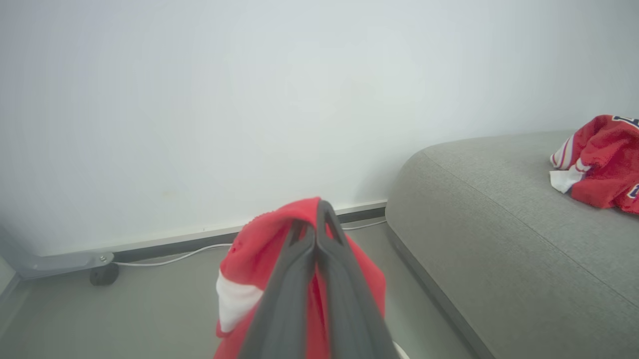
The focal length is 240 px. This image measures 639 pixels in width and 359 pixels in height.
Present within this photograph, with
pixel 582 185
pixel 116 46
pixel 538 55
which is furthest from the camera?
pixel 538 55

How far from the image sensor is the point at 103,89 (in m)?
0.455

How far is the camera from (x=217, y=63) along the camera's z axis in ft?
1.618

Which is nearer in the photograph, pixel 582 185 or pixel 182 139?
pixel 582 185

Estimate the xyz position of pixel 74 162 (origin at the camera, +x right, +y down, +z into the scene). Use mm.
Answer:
(-544, -60, 509)

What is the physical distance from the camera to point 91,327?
20.82 inches

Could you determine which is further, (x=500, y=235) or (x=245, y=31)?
(x=245, y=31)

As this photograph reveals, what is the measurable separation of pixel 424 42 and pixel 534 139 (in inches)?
14.63

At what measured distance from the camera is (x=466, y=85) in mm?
706

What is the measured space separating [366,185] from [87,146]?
2.400 ft

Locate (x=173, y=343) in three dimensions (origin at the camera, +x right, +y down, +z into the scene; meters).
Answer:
(-0.325, 0.339, 0.518)

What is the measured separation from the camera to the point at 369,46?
0.566 m

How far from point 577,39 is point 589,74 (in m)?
0.200

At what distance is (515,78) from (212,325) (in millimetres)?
1103

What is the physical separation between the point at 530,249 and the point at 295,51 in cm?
56.6

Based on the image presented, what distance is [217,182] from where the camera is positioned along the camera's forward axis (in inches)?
25.52

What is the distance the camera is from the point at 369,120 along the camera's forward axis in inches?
26.82

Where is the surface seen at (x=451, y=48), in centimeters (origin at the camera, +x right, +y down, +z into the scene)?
(33.8, -37.0, 62.6)

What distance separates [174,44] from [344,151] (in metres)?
0.469

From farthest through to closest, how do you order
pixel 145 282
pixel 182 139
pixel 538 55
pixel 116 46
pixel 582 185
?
pixel 538 55 → pixel 145 282 → pixel 182 139 → pixel 116 46 → pixel 582 185

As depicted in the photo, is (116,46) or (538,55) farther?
(538,55)

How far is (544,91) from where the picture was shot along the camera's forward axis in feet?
2.665

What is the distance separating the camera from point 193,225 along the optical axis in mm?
701
